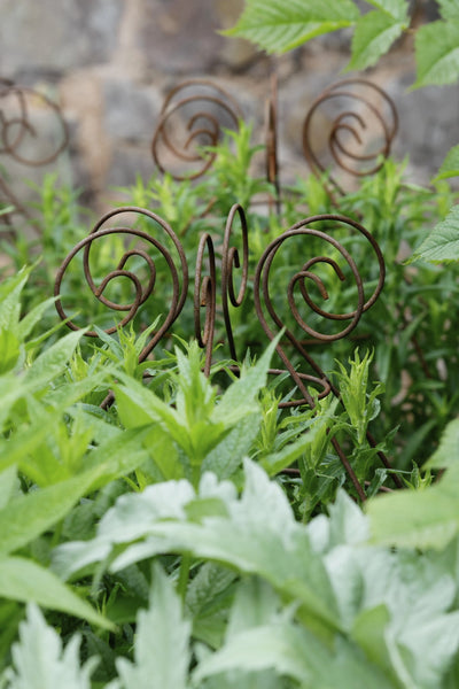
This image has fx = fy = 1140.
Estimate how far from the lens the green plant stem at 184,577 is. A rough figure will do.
The camera is 801 millimetres from the green plant stem at 184,577.
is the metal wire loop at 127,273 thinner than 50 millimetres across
No.
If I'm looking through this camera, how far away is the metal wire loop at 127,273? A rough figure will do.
Depth: 1046 millimetres.
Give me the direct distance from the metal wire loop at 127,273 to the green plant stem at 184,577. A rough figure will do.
340 millimetres
